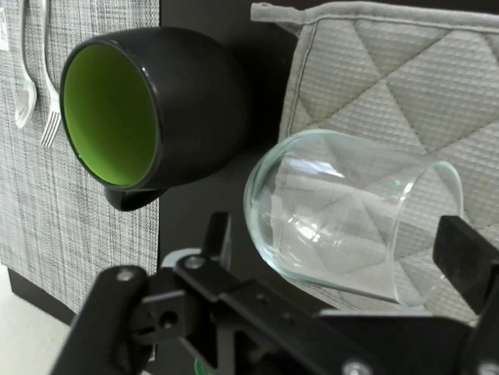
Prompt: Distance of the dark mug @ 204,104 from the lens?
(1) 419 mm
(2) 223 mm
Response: (2)

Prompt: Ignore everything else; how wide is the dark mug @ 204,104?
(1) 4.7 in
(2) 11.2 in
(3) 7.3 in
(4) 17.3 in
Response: (1)

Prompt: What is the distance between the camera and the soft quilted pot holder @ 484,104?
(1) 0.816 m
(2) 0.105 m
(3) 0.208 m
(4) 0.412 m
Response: (3)

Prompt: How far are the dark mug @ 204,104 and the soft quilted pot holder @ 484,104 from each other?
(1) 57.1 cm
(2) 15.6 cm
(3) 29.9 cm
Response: (2)

